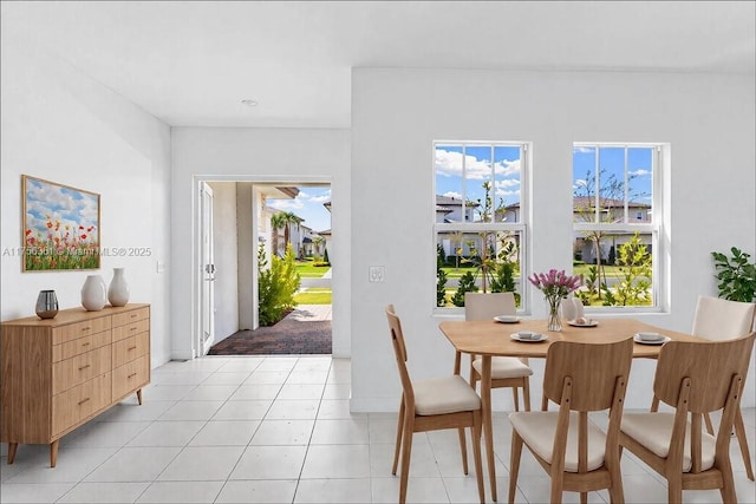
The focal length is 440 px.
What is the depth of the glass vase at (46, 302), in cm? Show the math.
Endpoints: (47, 289), (47, 319)
True size ≈ 19.1 cm
Apparent size = 319 − 289 = 30 px
Distance from the camera = focal length × true size ÷ apparent size = 440 × 19.1 ÷ 30 = 280.1 cm
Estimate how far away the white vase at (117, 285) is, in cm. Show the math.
Endpoints: (118, 267), (118, 307)
True size ≈ 31.7 cm
Apparent size = 307 − 267 = 40 px
Distance from the camera = focal length × true size ÷ apparent size = 440 × 31.7 ÷ 40 = 348.7 cm
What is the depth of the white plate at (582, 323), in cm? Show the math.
Endpoints: (566, 322), (598, 322)
True size ≈ 19.8 cm
Apparent size = 598 − 566 = 32 px
Distance from the camera = focal length × true size ÷ apparent size = 440 × 19.8 ÷ 32 = 272.2 cm
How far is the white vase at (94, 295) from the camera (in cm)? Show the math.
Endpoints: (93, 274), (93, 311)
True size ≈ 27.2 cm
Apparent size = 311 − 274 = 37 px
Distance from the camera = focal length × true size ÷ apparent size = 440 × 27.2 ÷ 37 = 323.5 cm
